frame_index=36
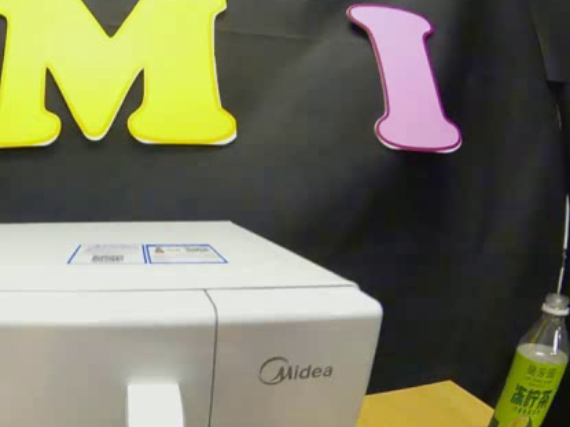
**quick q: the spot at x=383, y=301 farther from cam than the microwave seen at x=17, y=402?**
yes

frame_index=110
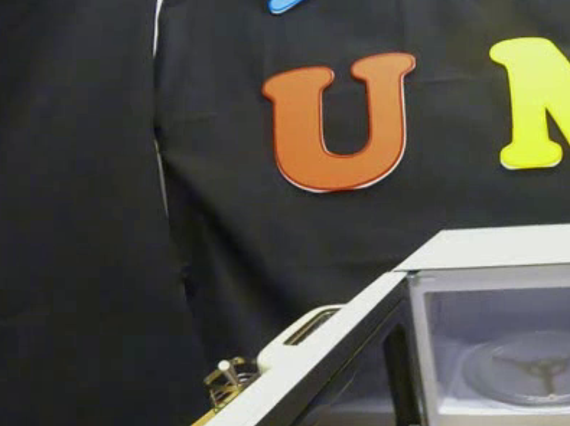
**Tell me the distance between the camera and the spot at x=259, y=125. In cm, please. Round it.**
about 92 cm

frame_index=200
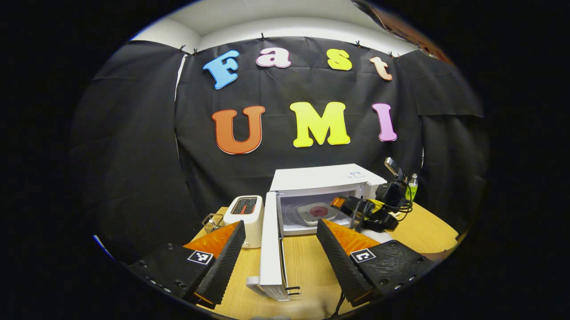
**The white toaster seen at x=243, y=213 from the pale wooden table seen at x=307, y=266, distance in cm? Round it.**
about 28 cm

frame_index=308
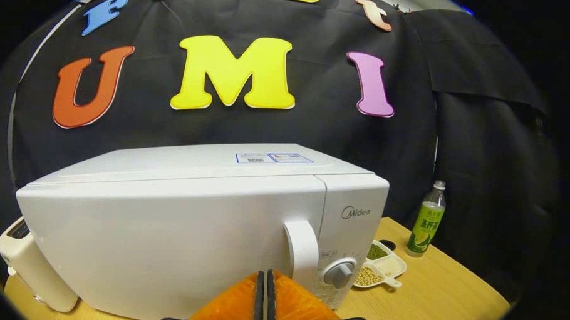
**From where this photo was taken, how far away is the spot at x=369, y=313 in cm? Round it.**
about 20 cm

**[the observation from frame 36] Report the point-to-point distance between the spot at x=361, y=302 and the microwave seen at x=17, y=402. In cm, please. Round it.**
about 14 cm

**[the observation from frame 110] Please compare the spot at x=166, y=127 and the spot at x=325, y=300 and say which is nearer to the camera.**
the spot at x=325, y=300

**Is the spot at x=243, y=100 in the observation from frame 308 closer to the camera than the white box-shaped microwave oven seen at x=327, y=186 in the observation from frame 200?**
no

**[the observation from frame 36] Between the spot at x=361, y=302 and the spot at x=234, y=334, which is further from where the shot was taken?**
the spot at x=361, y=302

